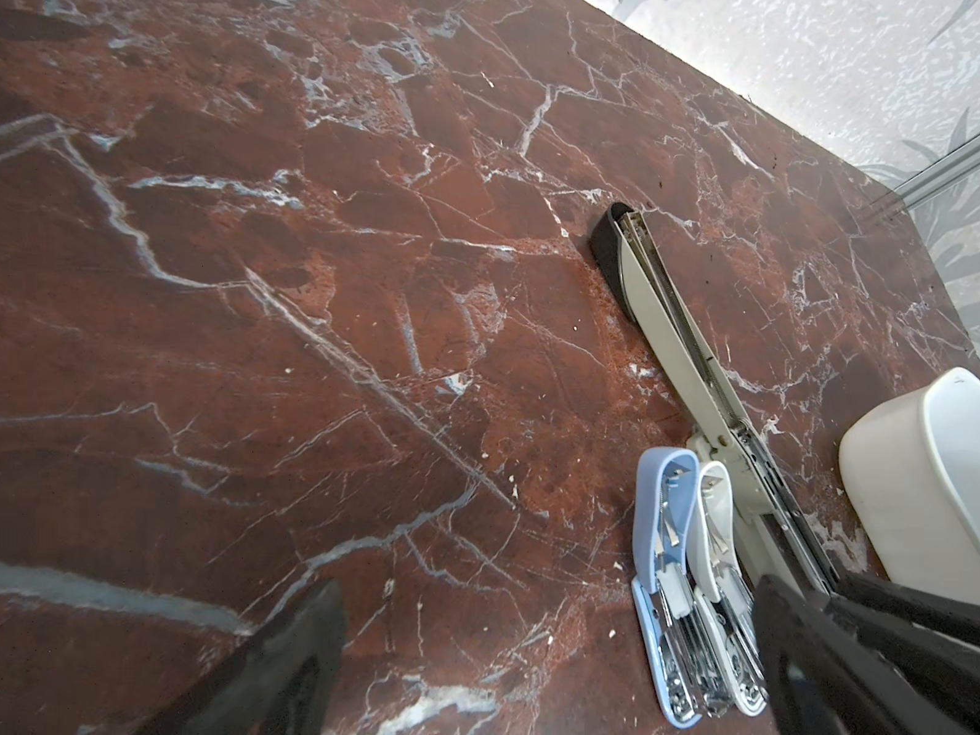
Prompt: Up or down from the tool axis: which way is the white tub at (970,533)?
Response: down

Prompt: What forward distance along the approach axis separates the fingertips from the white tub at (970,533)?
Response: 10.6 centimetres

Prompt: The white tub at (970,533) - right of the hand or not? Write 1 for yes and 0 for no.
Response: 1

